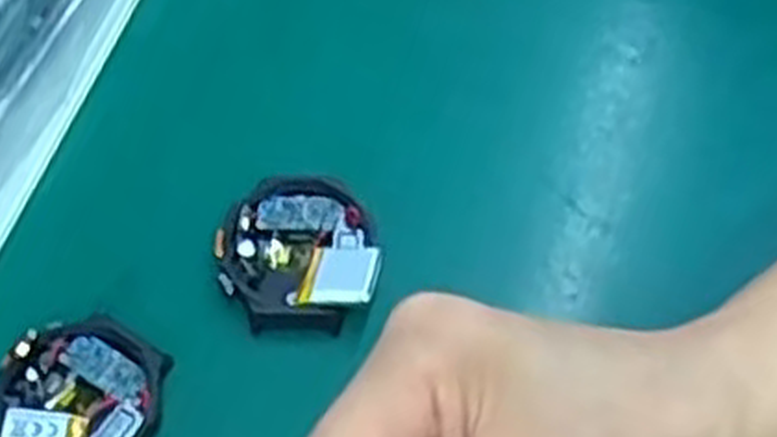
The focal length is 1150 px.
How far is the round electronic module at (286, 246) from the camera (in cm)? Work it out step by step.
Opposite edges: (211, 253), (381, 253)
Physical size: about 5.3 cm
Size in the image = 381 - 211 = 170 px
Distance = focal length * physical size / size in the image = 1150 * 5.3 / 170 = 35.9 cm
